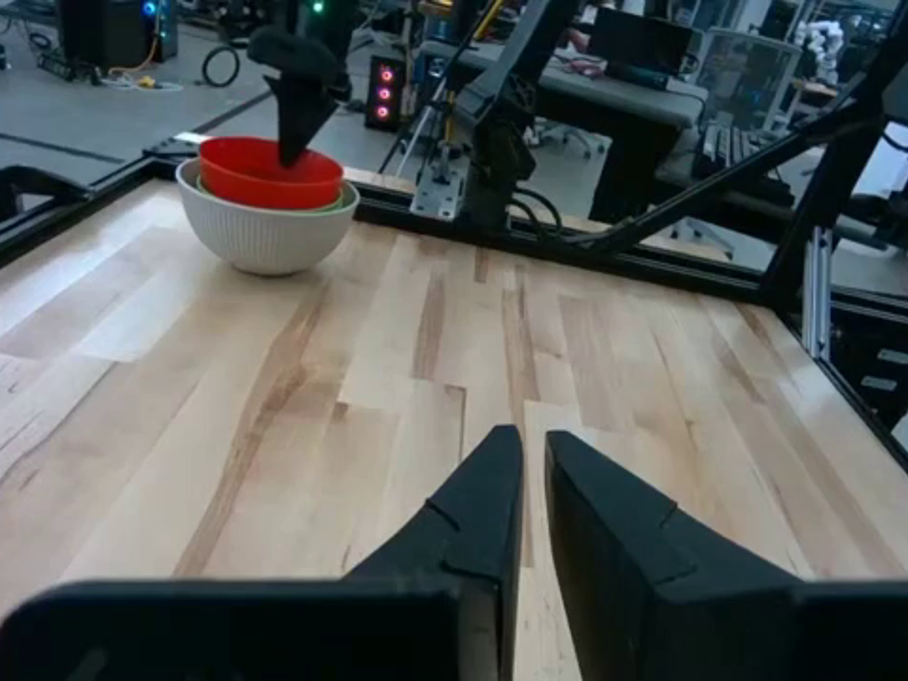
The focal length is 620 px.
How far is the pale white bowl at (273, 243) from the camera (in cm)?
48.0
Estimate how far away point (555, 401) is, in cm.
46.8
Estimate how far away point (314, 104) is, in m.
0.535
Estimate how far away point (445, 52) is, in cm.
100.2
